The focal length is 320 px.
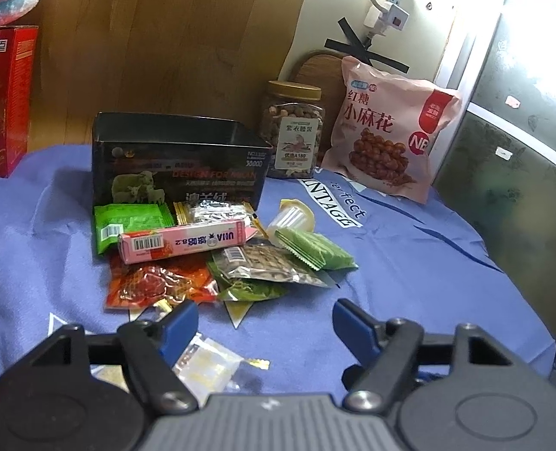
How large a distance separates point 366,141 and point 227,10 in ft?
1.084

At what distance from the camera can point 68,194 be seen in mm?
305

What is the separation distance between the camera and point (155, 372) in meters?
0.067

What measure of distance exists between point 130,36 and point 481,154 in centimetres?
72.1

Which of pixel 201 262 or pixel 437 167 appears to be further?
pixel 437 167

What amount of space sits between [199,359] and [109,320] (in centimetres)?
8.1

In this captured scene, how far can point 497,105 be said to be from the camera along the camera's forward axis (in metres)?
0.547

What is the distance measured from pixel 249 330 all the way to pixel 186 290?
6.0cm

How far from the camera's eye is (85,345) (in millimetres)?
76

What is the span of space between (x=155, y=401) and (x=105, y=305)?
18.6 centimetres

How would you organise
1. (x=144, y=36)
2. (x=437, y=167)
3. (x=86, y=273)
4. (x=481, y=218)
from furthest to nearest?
(x=437, y=167) → (x=481, y=218) → (x=144, y=36) → (x=86, y=273)

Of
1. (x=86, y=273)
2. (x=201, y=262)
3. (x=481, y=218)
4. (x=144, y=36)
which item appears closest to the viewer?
(x=86, y=273)

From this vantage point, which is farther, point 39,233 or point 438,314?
point 438,314

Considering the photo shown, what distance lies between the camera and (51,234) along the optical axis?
0.247 meters

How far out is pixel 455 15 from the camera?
57.8cm

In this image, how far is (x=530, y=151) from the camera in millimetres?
492

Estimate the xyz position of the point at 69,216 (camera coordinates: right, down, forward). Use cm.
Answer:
(-21.2, -1.0, 27.8)

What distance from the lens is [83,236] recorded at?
26.2 cm

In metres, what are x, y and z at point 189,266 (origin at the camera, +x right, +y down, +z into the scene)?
(-0.078, 0.036, 0.273)

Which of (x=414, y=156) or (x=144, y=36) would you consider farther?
(x=414, y=156)

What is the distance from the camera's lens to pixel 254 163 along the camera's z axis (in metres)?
0.365

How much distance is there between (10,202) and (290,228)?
0.313 m

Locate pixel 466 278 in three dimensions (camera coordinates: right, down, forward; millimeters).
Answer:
(283, 78, 416)
